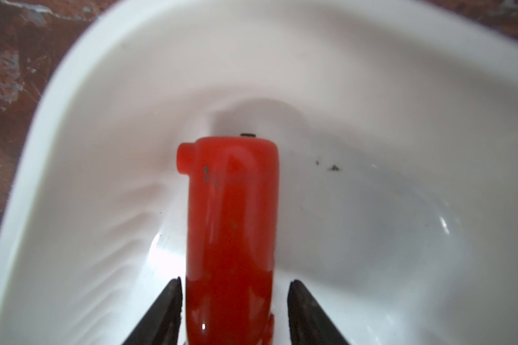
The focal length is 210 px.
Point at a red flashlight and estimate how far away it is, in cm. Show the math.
Position in the image: (231, 222)
Endpoints: (187, 245), (275, 245)
Size in the image = 275 - 187 = 88 px
Real size ≈ 3.3 cm
Distance = focal length · real size / size in the image = 210 · 3.3 / 88 = 7.9 cm
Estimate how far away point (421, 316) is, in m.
0.10
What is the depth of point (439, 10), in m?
0.09
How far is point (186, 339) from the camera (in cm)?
8.3
